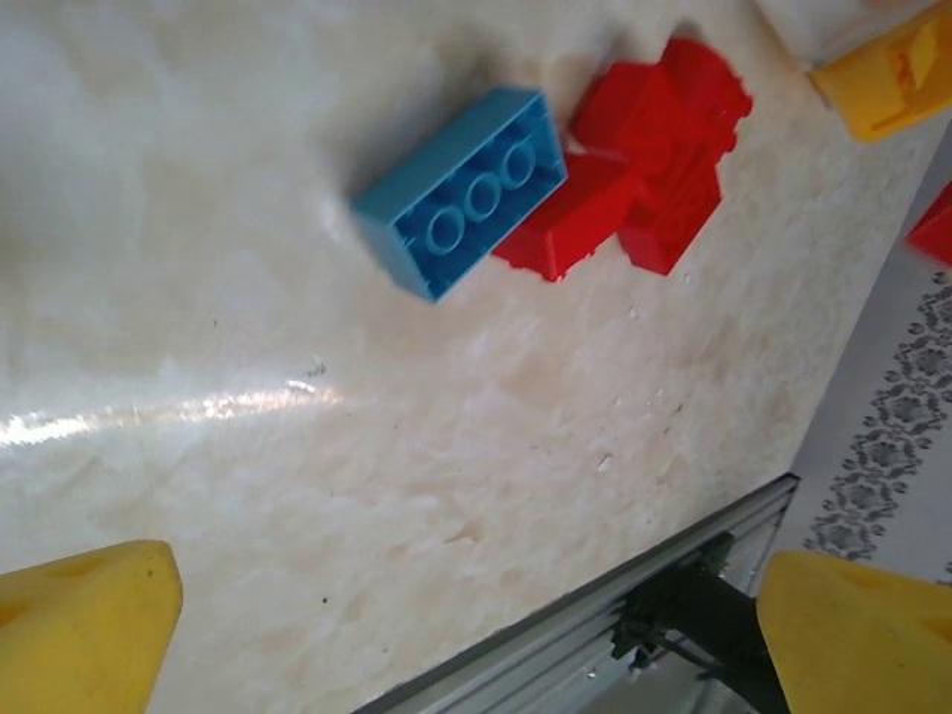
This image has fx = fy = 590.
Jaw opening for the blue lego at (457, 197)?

roughly 3.6 cm

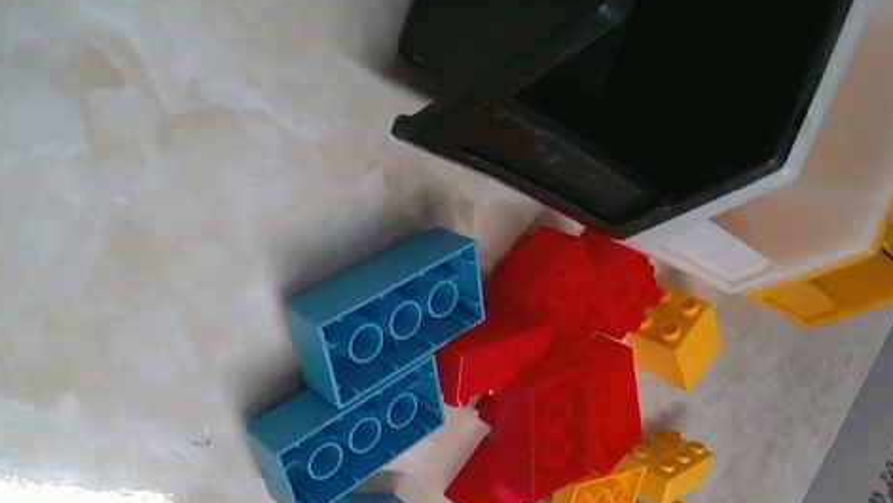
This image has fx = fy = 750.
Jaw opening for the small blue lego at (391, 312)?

roughly 3.6 cm

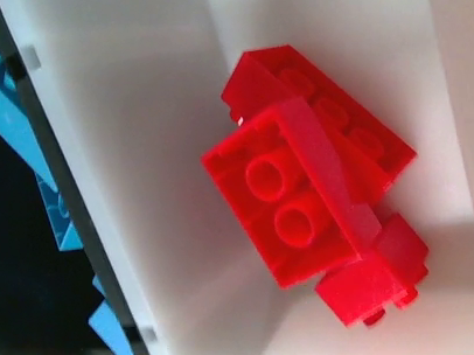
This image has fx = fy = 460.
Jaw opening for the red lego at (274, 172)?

roughly 3.5 cm

